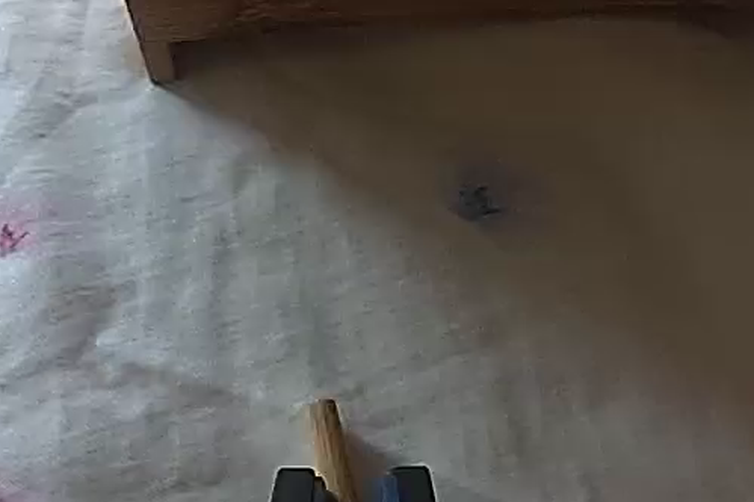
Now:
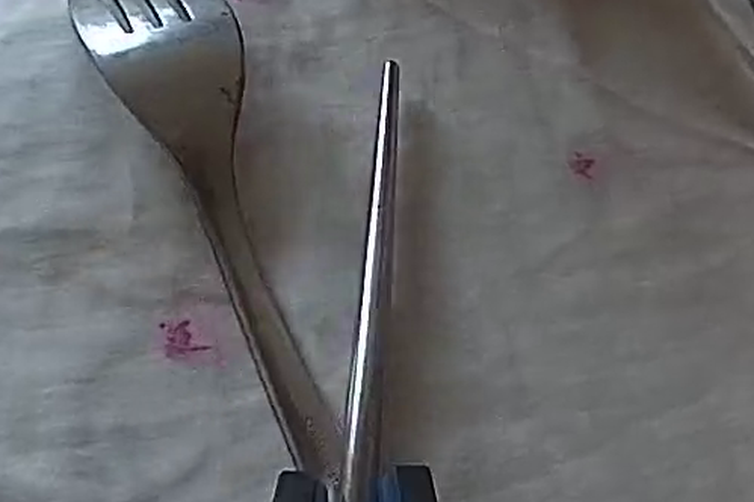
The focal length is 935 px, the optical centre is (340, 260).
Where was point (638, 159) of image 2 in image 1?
out of view
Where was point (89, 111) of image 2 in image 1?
out of view
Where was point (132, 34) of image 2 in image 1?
out of view
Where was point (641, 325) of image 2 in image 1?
out of view
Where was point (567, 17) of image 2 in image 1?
out of view
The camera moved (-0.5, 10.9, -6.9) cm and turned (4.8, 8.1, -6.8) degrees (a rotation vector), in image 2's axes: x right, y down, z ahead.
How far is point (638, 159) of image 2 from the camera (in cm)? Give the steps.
Match in image 1: out of view, so can't triangulate
Estimated depth ≈ 18.0 cm
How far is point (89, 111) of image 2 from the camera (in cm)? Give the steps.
Match in image 1: out of view, so can't triangulate
Estimated depth ≈ 16.0 cm
